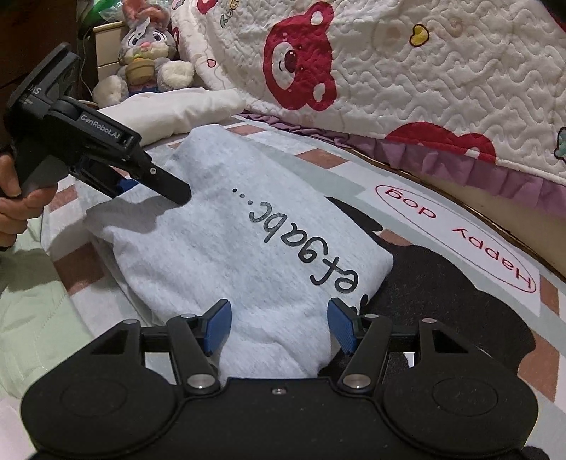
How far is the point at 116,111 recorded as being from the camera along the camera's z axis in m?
0.381

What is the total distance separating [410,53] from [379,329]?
16.51 inches

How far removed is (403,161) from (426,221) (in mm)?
150

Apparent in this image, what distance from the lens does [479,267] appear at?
0.795 ft

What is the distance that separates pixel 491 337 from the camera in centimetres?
17.3

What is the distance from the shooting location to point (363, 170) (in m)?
0.396

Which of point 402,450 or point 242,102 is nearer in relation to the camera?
point 402,450

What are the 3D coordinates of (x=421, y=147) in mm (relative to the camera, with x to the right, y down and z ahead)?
(228, -160, 359)

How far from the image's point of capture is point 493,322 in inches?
7.32

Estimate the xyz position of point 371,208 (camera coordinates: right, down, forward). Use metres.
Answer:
(0.114, -0.048, 0.313)

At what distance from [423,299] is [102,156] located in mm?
282

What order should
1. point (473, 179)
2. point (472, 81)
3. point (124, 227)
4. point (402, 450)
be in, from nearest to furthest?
point (402, 450) → point (124, 227) → point (472, 81) → point (473, 179)

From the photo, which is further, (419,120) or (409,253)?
(419,120)

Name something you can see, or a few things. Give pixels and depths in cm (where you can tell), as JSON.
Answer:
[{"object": "light grey folded garment", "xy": [227, 240]}, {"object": "pale green cloth", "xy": [32, 318]}, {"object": "plush rabbit", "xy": [145, 52], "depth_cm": 58.7}, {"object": "checked bed sheet", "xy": [318, 155], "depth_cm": 42.9}, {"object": "cream pillow", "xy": [169, 109], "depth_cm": 44.5}]

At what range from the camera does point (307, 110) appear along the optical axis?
48.8 cm

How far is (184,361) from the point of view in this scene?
2.54 inches

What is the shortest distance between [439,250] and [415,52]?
0.994ft

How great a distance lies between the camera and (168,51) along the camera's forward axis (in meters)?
0.646
